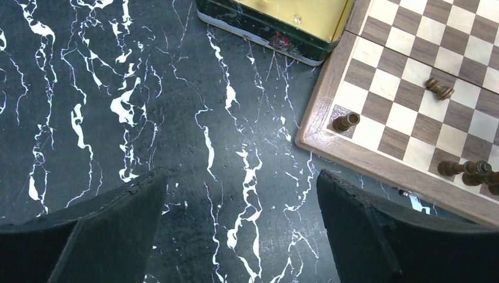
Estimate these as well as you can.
what depth is the checked wooden board at (413, 40) at
I need it in cm. Number only.
Answer:
29.6
Quick one: lateral offset from the jaws to the checked wooden board at (413, 40), in cm? Number only. Use signs: + is right.
Answer:
+20.1
